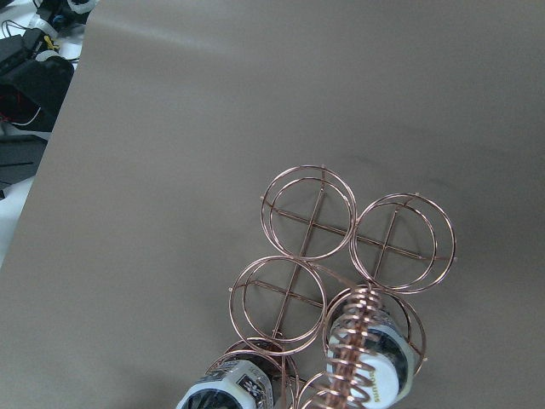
Which is the far one, pixel (431, 240) or pixel (99, 167)?
Answer:
I'd go with pixel (99, 167).
how far is it pixel (99, 167) to pixel (315, 149)
Answer:
Best guess: 0.270 m.
I'm trying to figure out if pixel (84, 58) or pixel (465, 68) is closer to the camera. Which?
Answer:
It looks like pixel (465, 68) is nearer.
How far does pixel (315, 149) lie from the point of view of this shot?
Answer:
0.456 m.
What is the depth value of pixel (285, 344)?
Answer:
0.448 m, roughly.
